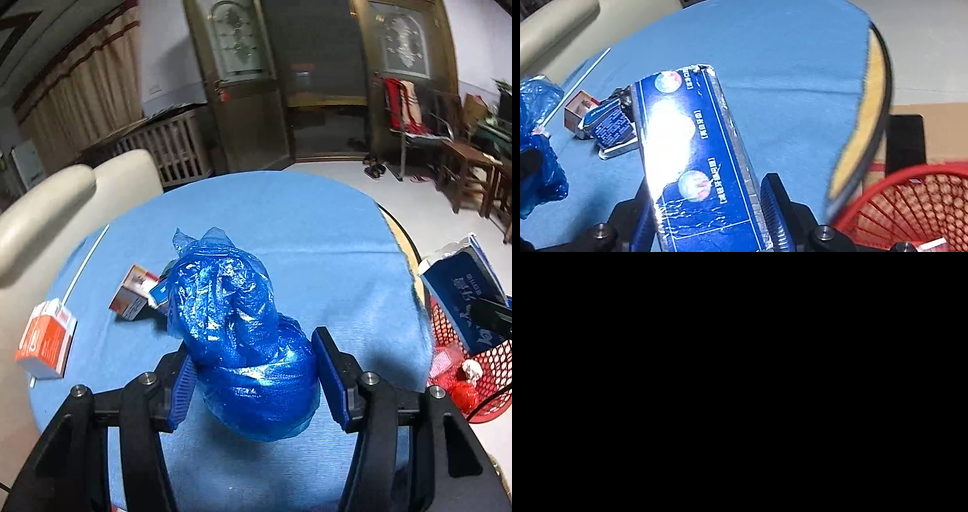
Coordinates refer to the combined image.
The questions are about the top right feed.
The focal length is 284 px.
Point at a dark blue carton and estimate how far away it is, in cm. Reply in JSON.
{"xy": [699, 175], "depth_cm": 10.2}
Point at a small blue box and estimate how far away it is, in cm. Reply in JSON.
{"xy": [607, 123], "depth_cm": 38.1}
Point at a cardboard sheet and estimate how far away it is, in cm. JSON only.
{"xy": [943, 129], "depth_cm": 35.8}
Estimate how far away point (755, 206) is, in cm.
9.5
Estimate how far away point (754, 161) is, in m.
0.282
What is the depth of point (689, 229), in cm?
9.1
